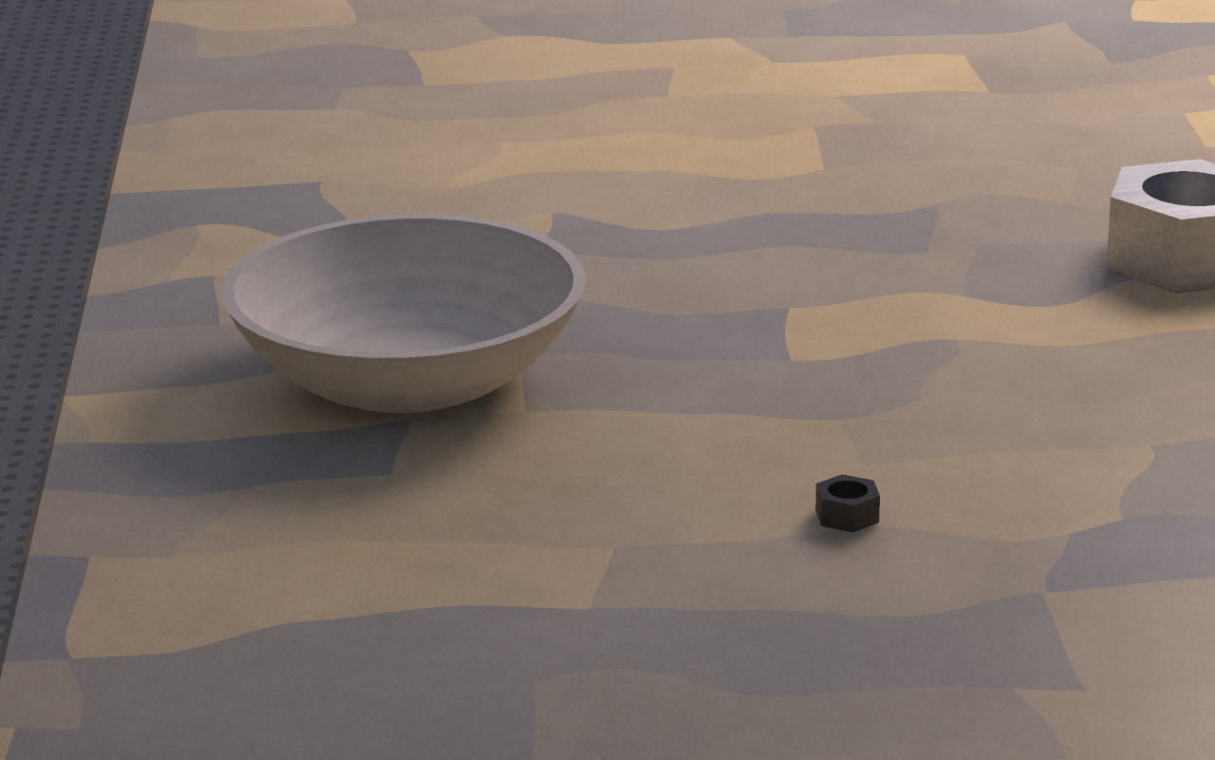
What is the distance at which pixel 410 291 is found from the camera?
0.730 m

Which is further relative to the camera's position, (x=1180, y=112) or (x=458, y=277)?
(x=1180, y=112)

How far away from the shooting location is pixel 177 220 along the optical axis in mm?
800

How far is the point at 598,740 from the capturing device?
557 mm

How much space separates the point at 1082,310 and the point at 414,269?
0.555 feet

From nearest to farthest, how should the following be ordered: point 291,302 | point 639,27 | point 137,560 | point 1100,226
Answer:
point 137,560
point 291,302
point 1100,226
point 639,27

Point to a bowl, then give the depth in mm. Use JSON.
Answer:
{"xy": [404, 307], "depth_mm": 729}

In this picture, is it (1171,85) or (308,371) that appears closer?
(308,371)

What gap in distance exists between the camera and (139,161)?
0.843 m

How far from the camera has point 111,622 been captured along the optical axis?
60.0cm

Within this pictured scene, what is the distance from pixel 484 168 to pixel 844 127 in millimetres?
109

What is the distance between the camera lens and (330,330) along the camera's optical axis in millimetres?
719

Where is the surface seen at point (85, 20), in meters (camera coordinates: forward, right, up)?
(3.572, -0.639, 0.440)

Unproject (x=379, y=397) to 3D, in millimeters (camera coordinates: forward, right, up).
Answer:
(671, -52, -4)

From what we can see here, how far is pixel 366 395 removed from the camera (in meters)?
0.671

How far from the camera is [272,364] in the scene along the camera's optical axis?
2.230ft

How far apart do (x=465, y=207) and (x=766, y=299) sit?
0.340 ft

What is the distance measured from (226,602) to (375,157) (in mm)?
261
